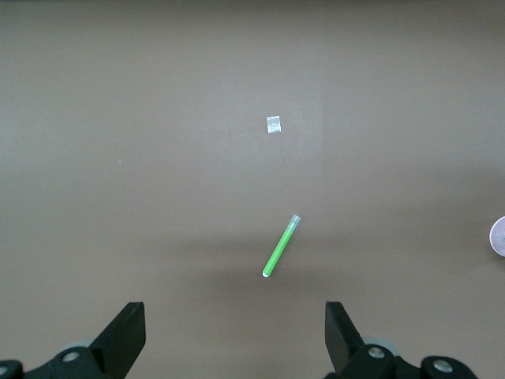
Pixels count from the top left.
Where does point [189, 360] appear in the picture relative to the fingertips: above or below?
below
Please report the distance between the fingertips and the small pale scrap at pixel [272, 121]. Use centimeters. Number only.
44.7
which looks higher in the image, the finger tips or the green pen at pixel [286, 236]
the green pen at pixel [286, 236]
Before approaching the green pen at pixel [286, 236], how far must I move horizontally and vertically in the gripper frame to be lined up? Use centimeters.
right: 6.9, down: 5.4
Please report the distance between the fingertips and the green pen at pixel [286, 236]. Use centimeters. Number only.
41.0
